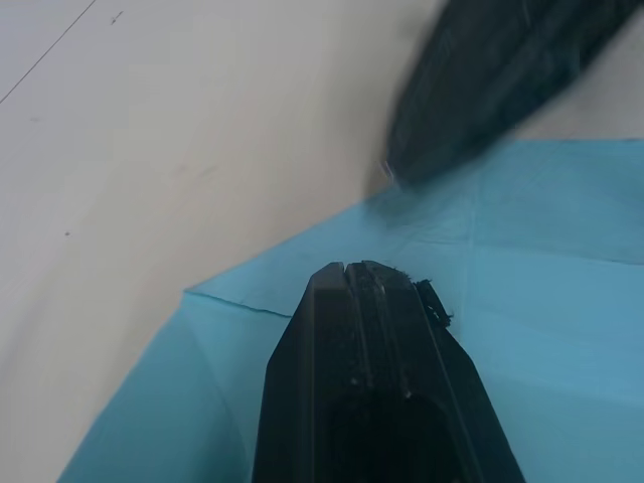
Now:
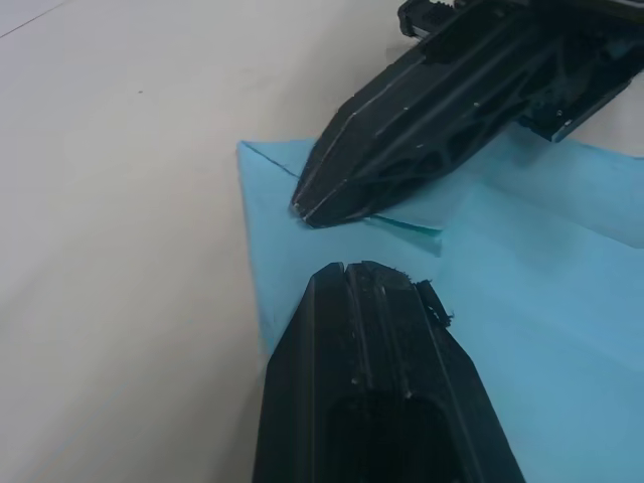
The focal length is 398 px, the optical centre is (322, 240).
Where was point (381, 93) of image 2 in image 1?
moved
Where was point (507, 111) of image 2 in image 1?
moved
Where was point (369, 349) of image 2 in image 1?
on the gripper
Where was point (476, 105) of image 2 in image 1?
moved
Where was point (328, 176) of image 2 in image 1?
moved
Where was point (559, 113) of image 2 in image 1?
moved
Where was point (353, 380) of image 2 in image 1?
on the gripper
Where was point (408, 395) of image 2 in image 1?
on the gripper
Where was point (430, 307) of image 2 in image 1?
on the gripper
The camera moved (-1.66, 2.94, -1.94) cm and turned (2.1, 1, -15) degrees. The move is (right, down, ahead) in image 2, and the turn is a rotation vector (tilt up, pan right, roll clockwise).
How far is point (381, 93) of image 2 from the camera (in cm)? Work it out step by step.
Match in image 1: it moved, so can't triangulate
Depth by eye ≈ 9.5 cm
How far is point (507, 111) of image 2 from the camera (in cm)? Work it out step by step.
Match in image 1: it moved, so can't triangulate
Depth by eye ≈ 9.7 cm
